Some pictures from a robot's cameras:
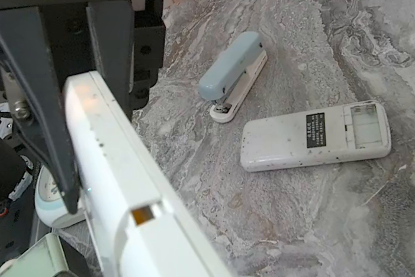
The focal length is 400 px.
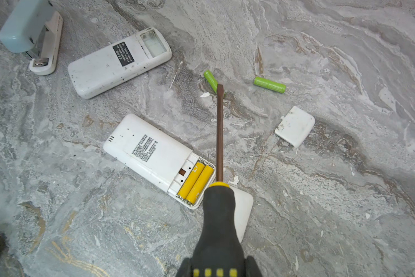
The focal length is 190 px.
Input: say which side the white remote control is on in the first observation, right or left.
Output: Right.
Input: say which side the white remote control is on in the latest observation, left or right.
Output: Left.
